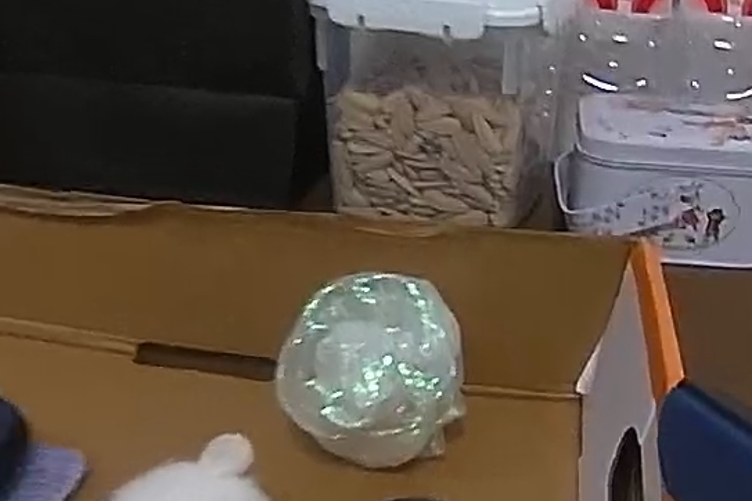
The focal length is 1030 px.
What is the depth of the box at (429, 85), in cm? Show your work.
True span ≈ 11.5 cm
Edges: (324, 76), (553, 97)
Span in the image = √((553 − 324)² + (97 − 76)²) = 230 px
Distance = focal length × true span / span in the image = 1030 × 11.5 / 230 = 51.5 cm
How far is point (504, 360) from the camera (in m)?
0.38
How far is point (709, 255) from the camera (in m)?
0.49
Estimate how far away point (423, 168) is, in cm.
50.9
